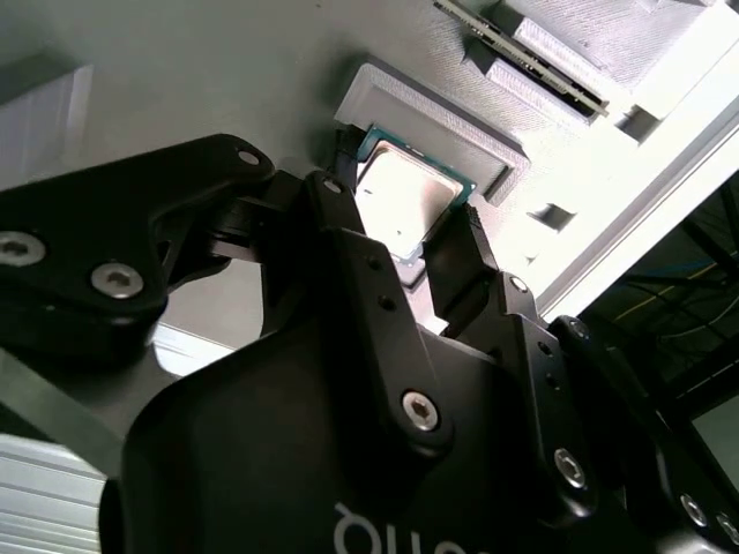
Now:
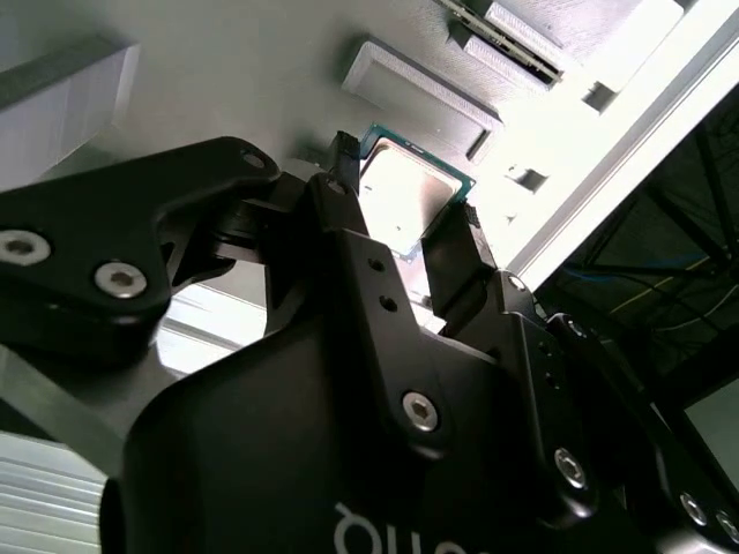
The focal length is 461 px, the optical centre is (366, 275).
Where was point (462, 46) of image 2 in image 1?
[483, 71]
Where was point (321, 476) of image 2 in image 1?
on the gripper
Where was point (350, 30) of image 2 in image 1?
[346, 48]
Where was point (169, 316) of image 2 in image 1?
hidden
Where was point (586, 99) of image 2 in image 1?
[621, 126]
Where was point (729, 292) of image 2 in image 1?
[735, 300]
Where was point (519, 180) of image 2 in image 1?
[540, 215]
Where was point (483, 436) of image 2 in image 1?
on the gripper
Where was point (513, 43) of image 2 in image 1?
[547, 67]
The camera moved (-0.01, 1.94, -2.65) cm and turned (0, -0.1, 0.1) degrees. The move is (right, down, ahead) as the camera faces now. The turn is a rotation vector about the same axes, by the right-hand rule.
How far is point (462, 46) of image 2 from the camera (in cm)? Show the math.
In image 1: (483, 71)
Lens distortion: small
With the camera's turn undone = (483, 71) rotated by (0, 0.1, -0.1) degrees = (484, 71)
Disparity in y = 71 - 46 = 25 px
Pixels from centre = 71 - 275 = -204 px
Depth = (focal length * move down - pixels from centre * move ahead) / disparity = (461 * 1.94 - (-204) * (-2.65)) / 25 = (894.34 - 540.6) / 25 = 353.74 / 25 = 14.1 cm
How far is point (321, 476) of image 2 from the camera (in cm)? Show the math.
In image 1: it moves with the camera, so can't triangulate
Depth by eye: about 6.1 cm
